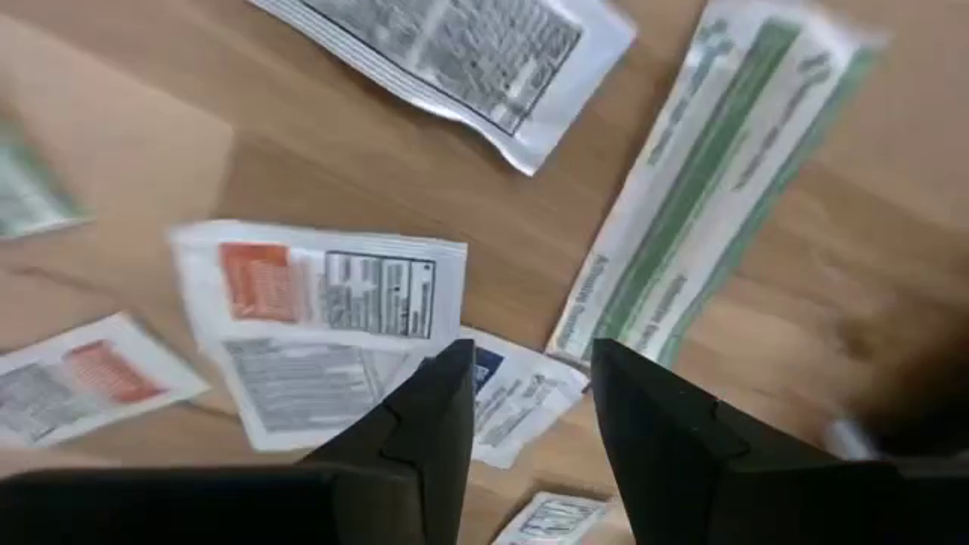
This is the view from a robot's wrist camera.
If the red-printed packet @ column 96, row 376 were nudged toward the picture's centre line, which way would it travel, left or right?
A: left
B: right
B
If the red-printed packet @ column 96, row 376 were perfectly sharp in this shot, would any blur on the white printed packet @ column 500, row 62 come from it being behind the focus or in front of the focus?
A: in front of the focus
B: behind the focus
A
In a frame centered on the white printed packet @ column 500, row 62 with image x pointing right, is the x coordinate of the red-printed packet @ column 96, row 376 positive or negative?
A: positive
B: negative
B
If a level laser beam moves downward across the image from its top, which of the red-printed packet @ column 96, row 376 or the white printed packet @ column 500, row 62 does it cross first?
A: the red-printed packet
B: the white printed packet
B
